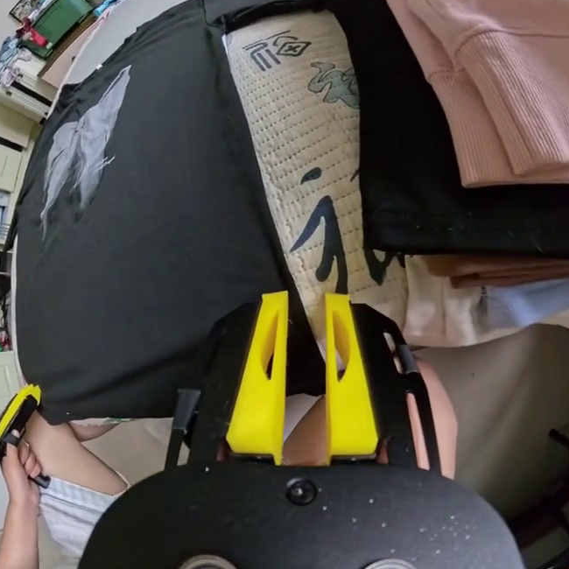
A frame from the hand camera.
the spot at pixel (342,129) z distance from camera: 0.172 m
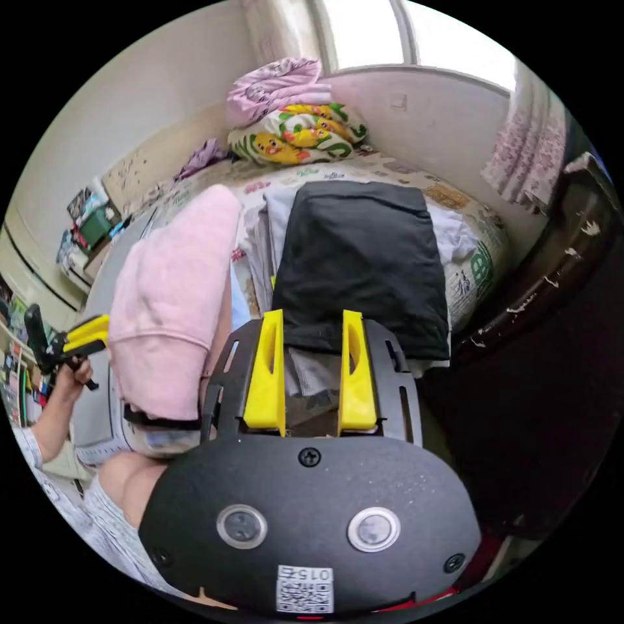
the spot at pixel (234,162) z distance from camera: 1.056 m
